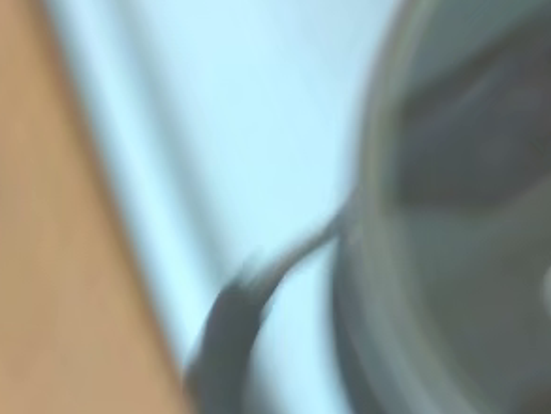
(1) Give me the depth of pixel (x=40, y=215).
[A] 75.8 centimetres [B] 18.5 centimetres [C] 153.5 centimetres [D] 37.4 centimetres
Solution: [D] 37.4 centimetres
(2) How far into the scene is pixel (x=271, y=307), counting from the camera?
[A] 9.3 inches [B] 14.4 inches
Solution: [B] 14.4 inches
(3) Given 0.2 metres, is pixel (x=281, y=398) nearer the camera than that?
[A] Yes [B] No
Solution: [B] No
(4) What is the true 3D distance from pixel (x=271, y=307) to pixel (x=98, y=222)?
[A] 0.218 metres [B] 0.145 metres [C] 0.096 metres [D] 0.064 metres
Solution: [D] 0.064 metres
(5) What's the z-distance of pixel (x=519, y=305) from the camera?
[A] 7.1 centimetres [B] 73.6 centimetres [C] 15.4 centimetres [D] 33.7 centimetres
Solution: [D] 33.7 centimetres
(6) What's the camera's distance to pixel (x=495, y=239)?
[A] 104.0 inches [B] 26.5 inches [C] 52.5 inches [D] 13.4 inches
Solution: [D] 13.4 inches
